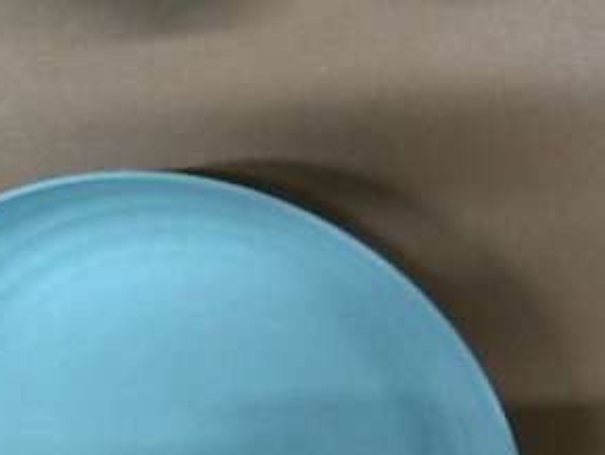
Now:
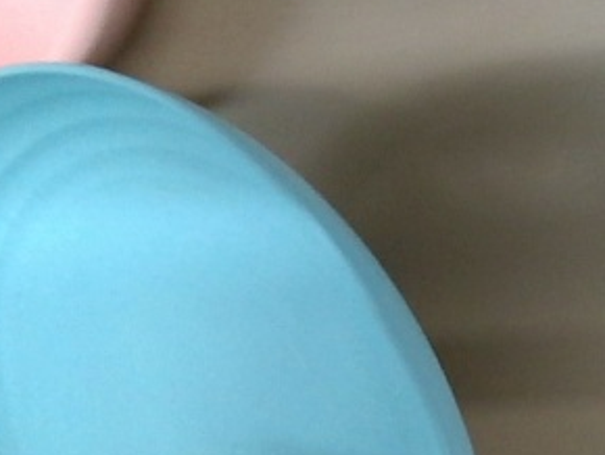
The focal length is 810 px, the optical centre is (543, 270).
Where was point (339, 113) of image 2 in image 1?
out of view
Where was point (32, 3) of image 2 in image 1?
out of view
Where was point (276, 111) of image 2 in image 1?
out of view
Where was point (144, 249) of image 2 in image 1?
out of view
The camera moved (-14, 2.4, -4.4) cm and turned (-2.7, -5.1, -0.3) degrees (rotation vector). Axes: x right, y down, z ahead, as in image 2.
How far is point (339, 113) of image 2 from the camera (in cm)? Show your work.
In image 1: out of view, so can't triangulate
Depth ≈ 29.4 cm
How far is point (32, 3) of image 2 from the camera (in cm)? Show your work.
In image 1: out of view, so can't triangulate
Depth ≈ 28.2 cm
